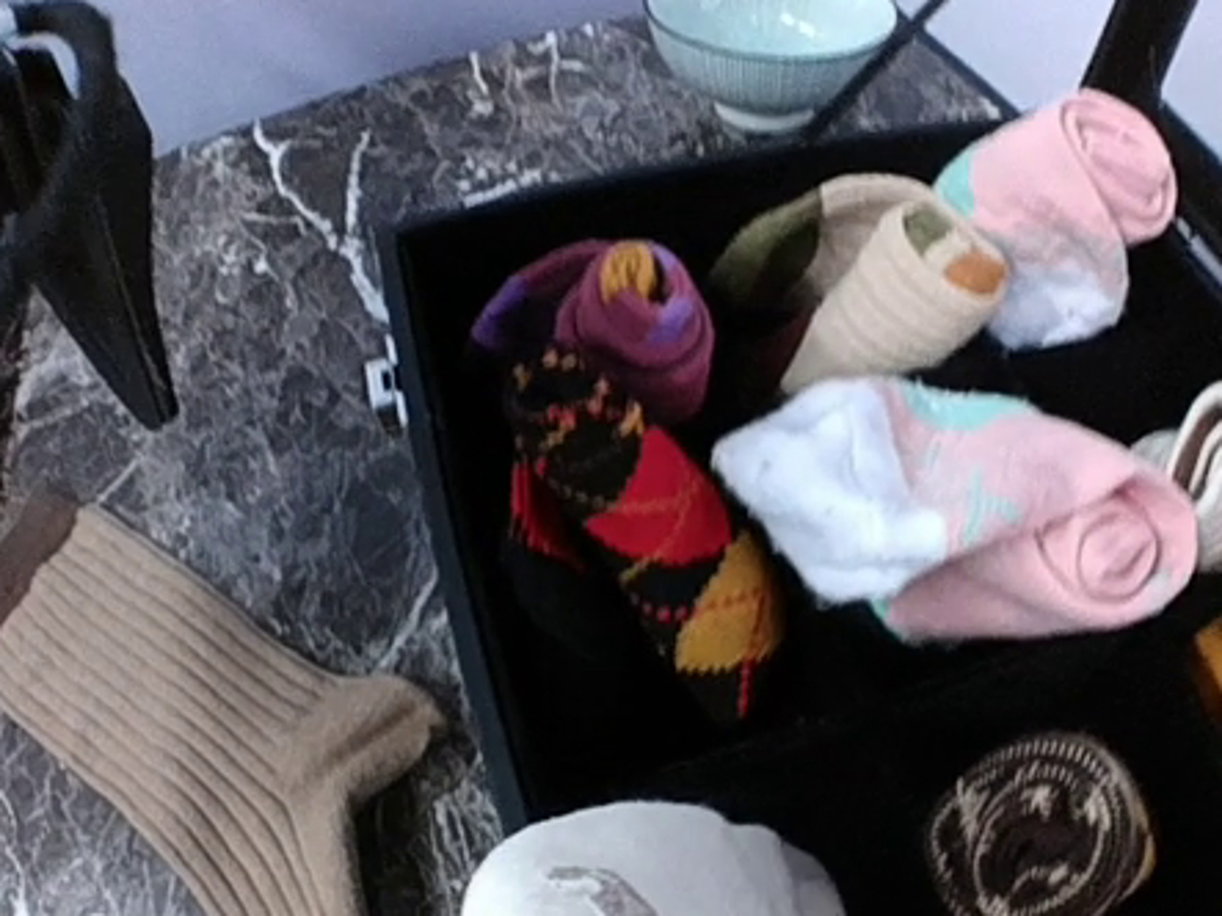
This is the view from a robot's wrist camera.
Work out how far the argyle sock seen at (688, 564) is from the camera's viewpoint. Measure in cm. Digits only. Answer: 21.2
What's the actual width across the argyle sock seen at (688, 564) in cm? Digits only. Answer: 3.1
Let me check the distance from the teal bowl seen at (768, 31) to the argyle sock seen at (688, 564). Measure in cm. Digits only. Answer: 31.3
